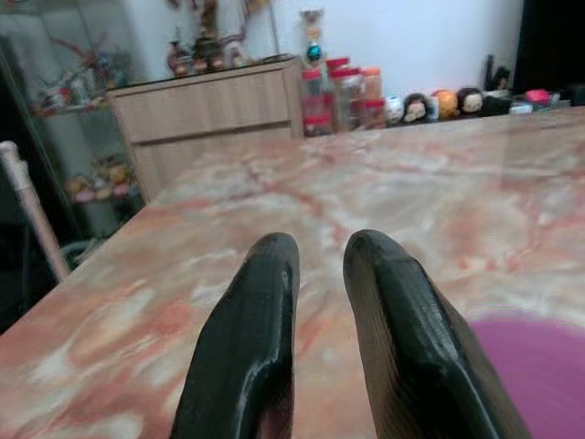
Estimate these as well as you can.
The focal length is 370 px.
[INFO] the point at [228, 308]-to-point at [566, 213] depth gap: 31.7 centimetres
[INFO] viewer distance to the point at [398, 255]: 8.0 centimetres
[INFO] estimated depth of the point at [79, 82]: 147.3 centimetres
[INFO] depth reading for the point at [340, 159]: 67.7 centimetres
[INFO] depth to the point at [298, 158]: 72.6 centimetres
